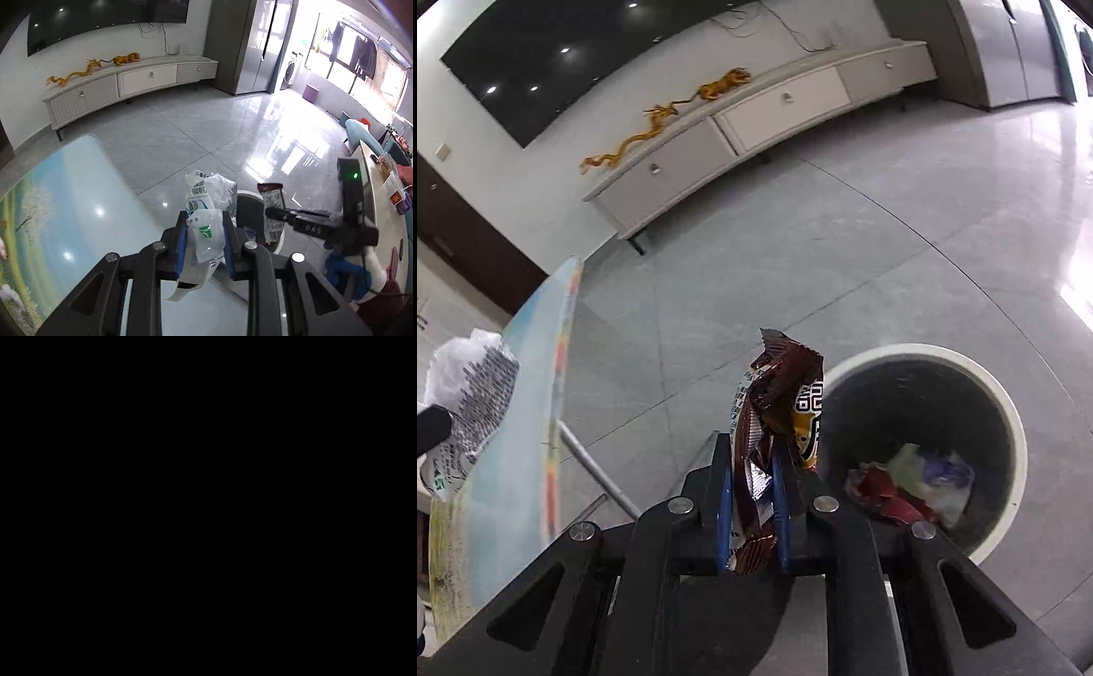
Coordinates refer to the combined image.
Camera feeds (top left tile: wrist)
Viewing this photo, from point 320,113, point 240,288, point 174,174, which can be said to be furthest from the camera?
point 320,113

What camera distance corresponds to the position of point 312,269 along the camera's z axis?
52 mm

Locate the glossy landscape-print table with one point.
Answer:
(64, 194)

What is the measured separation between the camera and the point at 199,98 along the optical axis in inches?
60.57

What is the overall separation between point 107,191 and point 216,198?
0.179 meters

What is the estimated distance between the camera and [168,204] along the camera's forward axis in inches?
28.37

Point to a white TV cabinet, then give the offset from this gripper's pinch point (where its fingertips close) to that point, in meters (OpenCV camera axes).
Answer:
[129, 80], offset (-0.627, -0.819, 0.921)

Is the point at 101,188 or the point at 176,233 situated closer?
the point at 176,233

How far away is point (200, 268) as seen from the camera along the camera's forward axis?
3.81 inches

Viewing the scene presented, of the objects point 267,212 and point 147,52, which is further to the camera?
point 147,52

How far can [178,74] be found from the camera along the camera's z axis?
1355mm

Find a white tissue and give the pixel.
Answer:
[10, 297]

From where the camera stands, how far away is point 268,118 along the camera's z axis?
1514 mm

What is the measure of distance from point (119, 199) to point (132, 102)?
1.458 metres

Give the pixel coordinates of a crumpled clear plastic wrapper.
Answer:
(207, 204)

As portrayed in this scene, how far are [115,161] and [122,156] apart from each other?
59 mm

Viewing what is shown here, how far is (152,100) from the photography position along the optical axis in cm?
137.1

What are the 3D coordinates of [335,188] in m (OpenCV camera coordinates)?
(1.118, 0.123, 1.000)

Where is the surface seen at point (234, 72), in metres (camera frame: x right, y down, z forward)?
(0.337, -1.155, 1.521)

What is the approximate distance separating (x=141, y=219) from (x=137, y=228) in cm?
1.5

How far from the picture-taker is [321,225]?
129 millimetres
